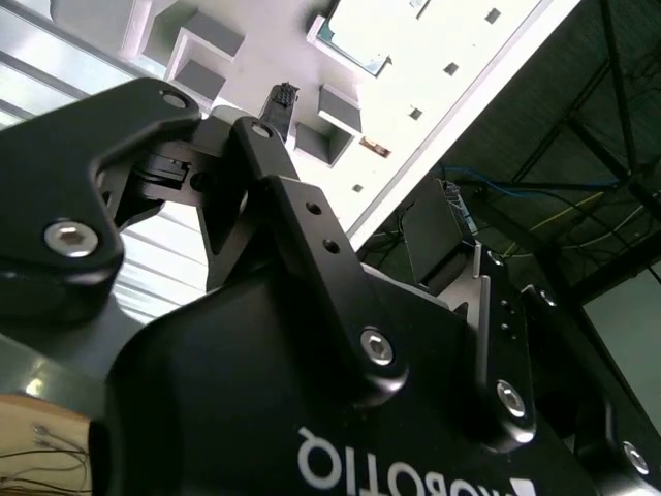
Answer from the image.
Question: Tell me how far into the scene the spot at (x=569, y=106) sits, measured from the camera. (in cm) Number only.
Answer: 112.7

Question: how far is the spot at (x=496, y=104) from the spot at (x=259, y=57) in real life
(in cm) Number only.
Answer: 102.1

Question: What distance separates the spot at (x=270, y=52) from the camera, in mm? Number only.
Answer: 275

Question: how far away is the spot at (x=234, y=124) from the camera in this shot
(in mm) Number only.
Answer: 111

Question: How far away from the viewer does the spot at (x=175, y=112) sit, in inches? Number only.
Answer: 3.9

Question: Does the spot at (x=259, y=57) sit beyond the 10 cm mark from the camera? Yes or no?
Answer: Yes.

